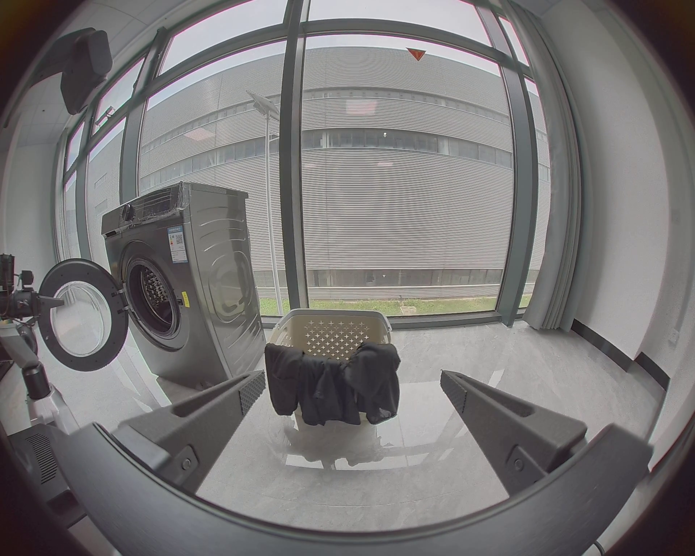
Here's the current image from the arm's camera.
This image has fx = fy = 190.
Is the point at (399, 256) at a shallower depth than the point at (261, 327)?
no
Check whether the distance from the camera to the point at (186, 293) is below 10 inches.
no
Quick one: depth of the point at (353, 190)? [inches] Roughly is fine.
around 40 inches
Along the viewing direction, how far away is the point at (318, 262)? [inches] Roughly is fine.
around 45 inches
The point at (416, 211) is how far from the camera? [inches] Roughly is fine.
around 41 inches
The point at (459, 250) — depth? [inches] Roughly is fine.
around 44 inches
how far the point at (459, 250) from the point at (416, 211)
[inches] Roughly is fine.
around 15 inches
